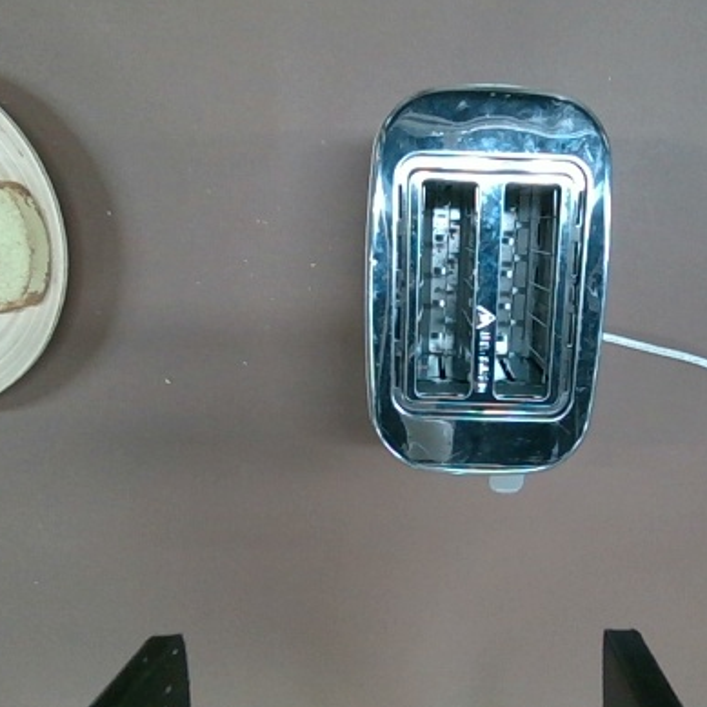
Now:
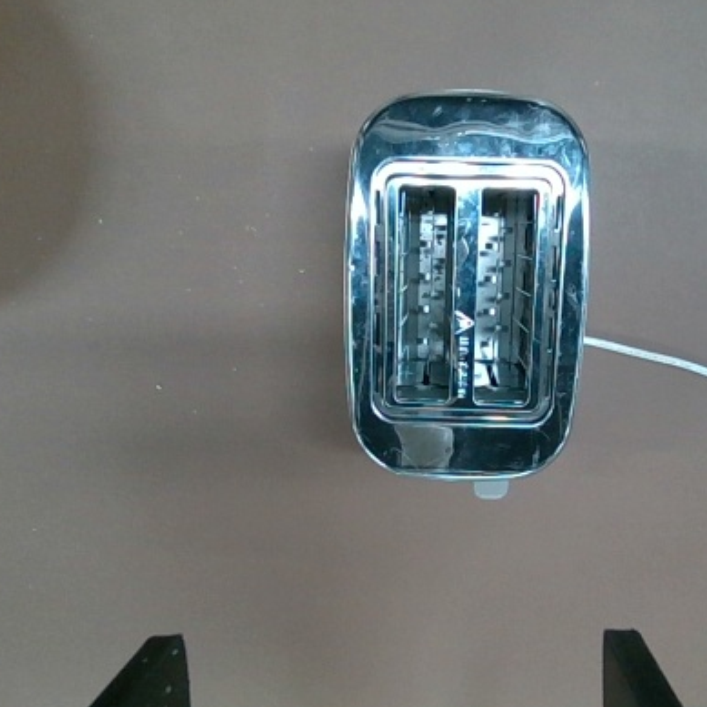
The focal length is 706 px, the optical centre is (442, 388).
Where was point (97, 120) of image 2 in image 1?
[106, 111]
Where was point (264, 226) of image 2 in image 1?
[275, 219]
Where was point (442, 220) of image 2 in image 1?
[455, 215]
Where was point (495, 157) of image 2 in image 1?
[518, 152]
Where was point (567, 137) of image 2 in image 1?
[590, 133]
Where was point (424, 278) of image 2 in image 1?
[439, 273]
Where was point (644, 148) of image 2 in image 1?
[656, 144]
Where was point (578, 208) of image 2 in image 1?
[600, 203]
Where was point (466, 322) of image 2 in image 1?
[487, 317]
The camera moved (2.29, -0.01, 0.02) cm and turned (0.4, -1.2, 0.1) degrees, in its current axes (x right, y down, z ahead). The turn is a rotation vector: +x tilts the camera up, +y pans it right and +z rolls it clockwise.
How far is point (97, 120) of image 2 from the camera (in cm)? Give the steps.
In image 1: (106, 111)
Lens distortion: small
Corrected for the turn = (106, 111) rotated by (-0.4, 1.2, -0.1) degrees = (124, 120)
Shift in x = 124 − 97 = 27 px
Pixels from centre = 124 − 442 = -318 px
Depth = (focal length × move right − pixels from centre × move ahead) ÷ shift = (706 × 2.29 − (-318) × 0.02) ÷ 27 = (1616.74 − (-6.36)) ÷ 27 = 1623.1 ÷ 27 = 60.1 cm
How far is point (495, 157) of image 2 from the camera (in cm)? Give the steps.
In image 1: (518, 152)
Lens distortion: small
Corrected for the turn = (518, 152) rotated by (-0.4, 1.2, -0.1) degrees = (532, 157)
Shift in x = 532 − 495 = 37 px
Pixels from centre = 532 − 442 = 90 px
Depth = (focal length × move right − pixels from centre × move ahead) ÷ shift = (706 × 2.29 − 90 × 0.02) ÷ 37 = (1616.74 − 1.8) ÷ 37 = 1614.94 ÷ 37 = 43.6 cm
